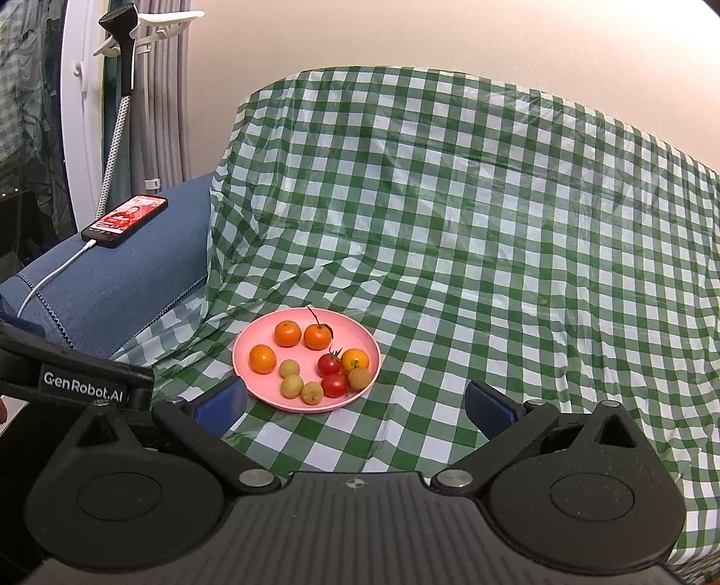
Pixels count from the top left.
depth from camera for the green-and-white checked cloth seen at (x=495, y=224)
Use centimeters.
Maybe 64.9 centimeters.
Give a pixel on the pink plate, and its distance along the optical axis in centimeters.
(x=360, y=335), 48.8 centimeters
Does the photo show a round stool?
no
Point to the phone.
(x=126, y=221)
